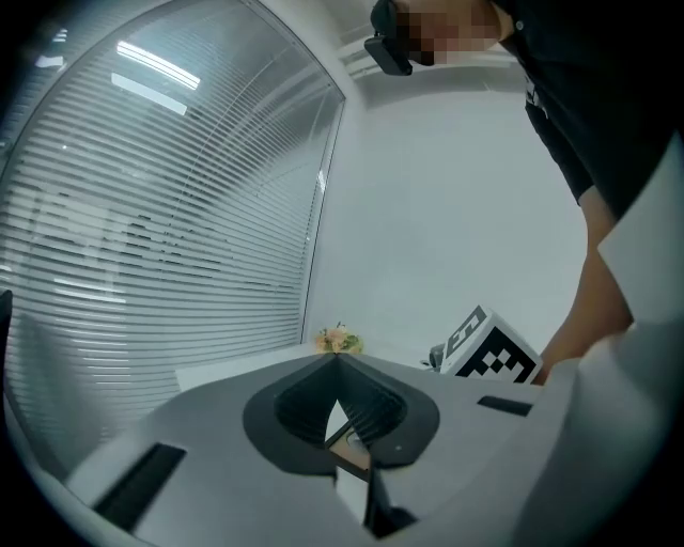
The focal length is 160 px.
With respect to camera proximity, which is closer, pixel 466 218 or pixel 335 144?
pixel 466 218

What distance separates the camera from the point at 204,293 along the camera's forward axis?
38.0 centimetres

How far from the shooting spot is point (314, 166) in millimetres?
796

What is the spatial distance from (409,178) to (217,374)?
1.129 m

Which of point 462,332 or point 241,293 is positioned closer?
point 462,332

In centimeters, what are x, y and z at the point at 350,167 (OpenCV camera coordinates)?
(6.1, -66.2, 89.1)

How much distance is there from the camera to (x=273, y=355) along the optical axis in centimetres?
51.2

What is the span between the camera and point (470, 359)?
92 millimetres

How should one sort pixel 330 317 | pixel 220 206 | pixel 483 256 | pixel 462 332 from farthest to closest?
pixel 330 317, pixel 483 256, pixel 220 206, pixel 462 332

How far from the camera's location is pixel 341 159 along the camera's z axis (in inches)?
36.14

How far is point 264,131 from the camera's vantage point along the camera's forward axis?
1.566ft

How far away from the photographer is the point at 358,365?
0.083 meters

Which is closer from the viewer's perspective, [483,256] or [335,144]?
[483,256]

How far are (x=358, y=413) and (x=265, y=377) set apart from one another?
5.7cm

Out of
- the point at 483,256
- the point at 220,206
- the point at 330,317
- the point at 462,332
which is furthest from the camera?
the point at 330,317

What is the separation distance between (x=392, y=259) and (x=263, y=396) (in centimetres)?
76.8

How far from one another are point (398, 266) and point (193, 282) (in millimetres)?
785

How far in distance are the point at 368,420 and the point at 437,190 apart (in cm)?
93.0

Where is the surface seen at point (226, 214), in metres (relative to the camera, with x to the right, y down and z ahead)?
(-0.353, -0.185, 0.421)

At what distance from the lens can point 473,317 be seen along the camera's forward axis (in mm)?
125

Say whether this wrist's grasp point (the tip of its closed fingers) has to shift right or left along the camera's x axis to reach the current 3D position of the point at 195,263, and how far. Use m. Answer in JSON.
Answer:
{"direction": "left", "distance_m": 0.407}

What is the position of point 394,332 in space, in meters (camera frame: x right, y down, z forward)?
(0.259, 0.281, 0.717)

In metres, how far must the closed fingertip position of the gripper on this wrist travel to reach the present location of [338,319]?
0.746

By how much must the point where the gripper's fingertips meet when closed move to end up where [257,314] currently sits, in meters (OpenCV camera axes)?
(-0.306, 0.094, 0.422)

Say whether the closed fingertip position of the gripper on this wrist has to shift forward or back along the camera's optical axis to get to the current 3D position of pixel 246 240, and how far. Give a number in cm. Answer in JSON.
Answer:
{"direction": "forward", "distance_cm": 38.4}

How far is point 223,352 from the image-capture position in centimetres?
41.2

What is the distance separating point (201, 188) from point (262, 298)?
413mm
